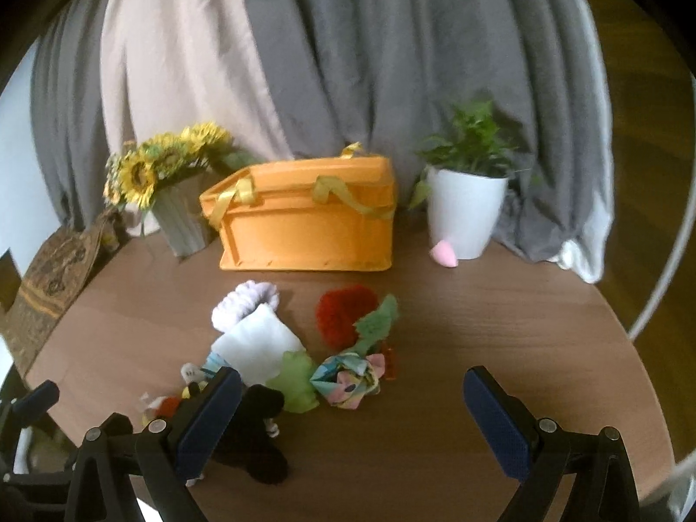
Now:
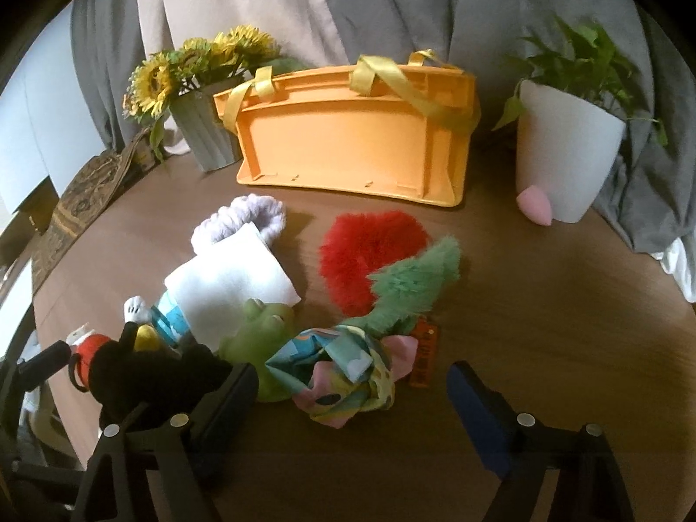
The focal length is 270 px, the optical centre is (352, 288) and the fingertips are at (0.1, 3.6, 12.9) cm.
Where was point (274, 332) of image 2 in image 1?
[308, 364]
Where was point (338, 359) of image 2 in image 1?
[351, 366]
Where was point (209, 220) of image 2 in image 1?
[225, 303]
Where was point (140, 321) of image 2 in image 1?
[199, 380]
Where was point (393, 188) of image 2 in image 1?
[344, 264]
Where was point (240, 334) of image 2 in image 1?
[283, 372]
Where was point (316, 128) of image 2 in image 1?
[285, 226]
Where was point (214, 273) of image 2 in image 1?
[248, 340]
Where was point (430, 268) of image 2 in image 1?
[383, 314]
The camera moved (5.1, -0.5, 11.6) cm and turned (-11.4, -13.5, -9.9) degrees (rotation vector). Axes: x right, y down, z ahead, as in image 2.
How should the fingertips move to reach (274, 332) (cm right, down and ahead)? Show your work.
Match in image 1: (308, 364)
Lens distortion: small
With the camera's turn undone = (308, 364) rotated by (11.4, 13.5, 9.9) degrees = (365, 305)
Disparity in x = 365 − 274 = 91 px
Pixels from centre = 365 − 352 = 13 px
Depth = (focal length × move right − pixels from centre × move ahead) ÷ disparity = (270 × 5.1 − 13 × 11.6) ÷ 91 = (1377 − 150.8) ÷ 91 = 1226.2 ÷ 91 = 13.5 cm
Right of the camera ≈ -4.1 cm
Down from the camera ≈ 2.3 cm
Offset = (right, down, depth) − fingertips = (-4.1, 2.3, 13.5) − (0.1, 3.6, 12.9) = (-4.2, -1.3, 0.6) cm
Would closing now pinch that exact spot? maybe
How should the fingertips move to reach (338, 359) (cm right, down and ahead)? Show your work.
Match in image 1: (351, 366)
Lens distortion: small
With the camera's turn undone = (351, 366) rotated by (11.4, 13.5, 9.9) degrees = (406, 316)
Disparity in x = 406 − 338 = 68 px
Pixels from centre = 406 − 352 = 54 px
Depth = (focal length × move right − pixels from centre × move ahead) ÷ disparity = (270 × 5.1 − 54 × 11.6) ÷ 68 = (1377 − 626.4) ÷ 68 = 750.6 ÷ 68 = 11.0 cm
Right of the camera = (x − centre x) × depth ÷ focal length = (338 − 352) × 11.0 ÷ 270 = -0.6 cm
Down from the camera = (y − centre y) × depth ÷ focal length = (359 − 288) × 11.0 ÷ 270 = 2.9 cm
Offset = (right, down, depth) − fingertips = (-0.6, 2.9, 11.0) − (0.1, 3.6, 12.9) = (-0.7, -0.7, -1.9) cm
Would closing now pinch that exact spot? maybe
